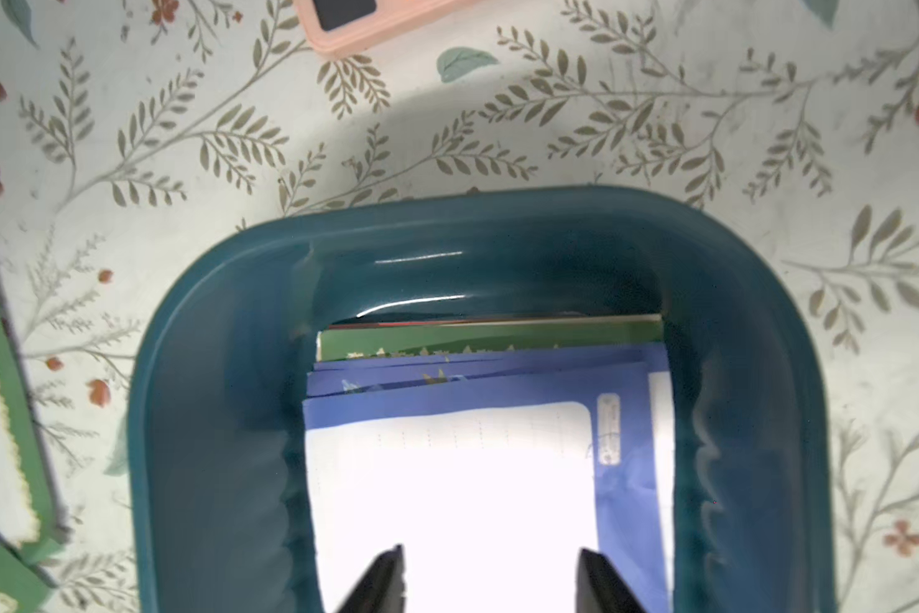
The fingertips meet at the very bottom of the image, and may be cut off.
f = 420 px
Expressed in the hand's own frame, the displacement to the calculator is 2.0 in left, 4.7 in up and 4.6 in forward.
